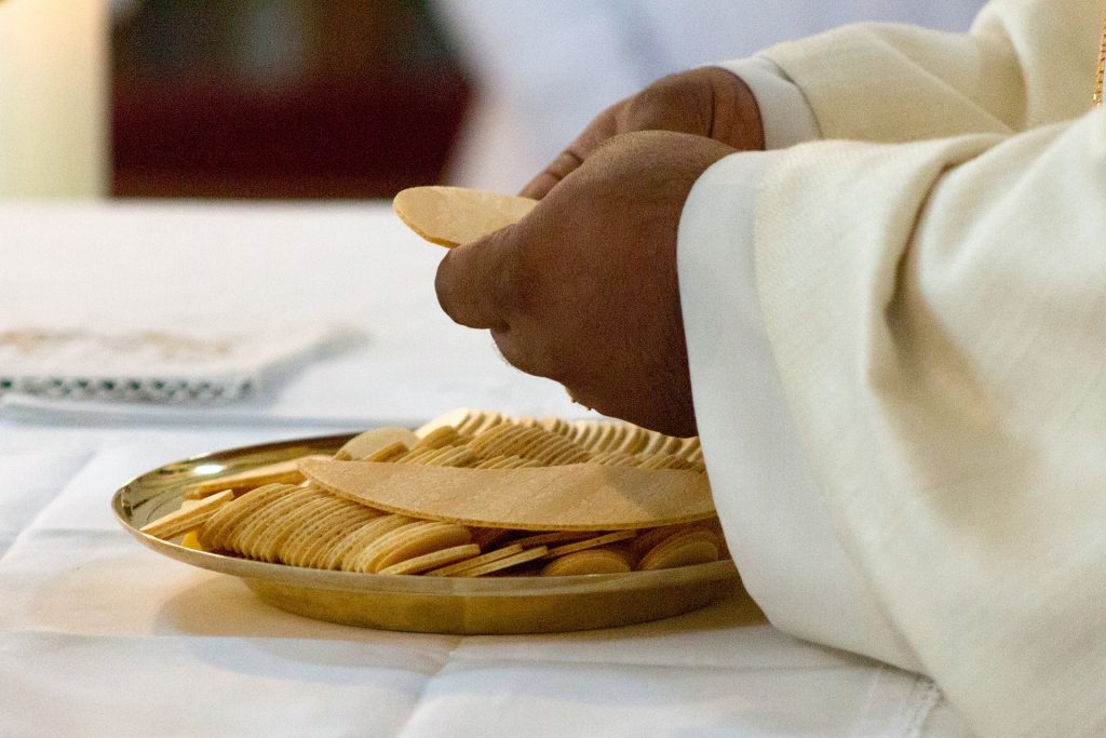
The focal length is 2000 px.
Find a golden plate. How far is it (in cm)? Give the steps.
Position in the image: (417, 590)
Opposite edges: (117, 514), (736, 590)
Size in pixels = √((736 - 117)² + (590 - 514)²) = 624 px
Physical size ≈ 19.7 cm
Depth = focal length · physical size / size in pixels = 2000 · 19.7 / 624 = 63.1 cm
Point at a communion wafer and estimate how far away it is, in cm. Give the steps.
Position in the image: (522, 494)
Opposite edges: (307, 473), (711, 504)
Size in pixels = √((711 - 307)² + (504 - 473)²) = 405 px
Physical size ≈ 13.2 cm
Depth = focal length · physical size / size in pixels = 2000 · 13.2 / 405 = 65.2 cm
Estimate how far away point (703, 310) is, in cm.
60.8
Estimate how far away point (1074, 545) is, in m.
0.549
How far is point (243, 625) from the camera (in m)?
0.648
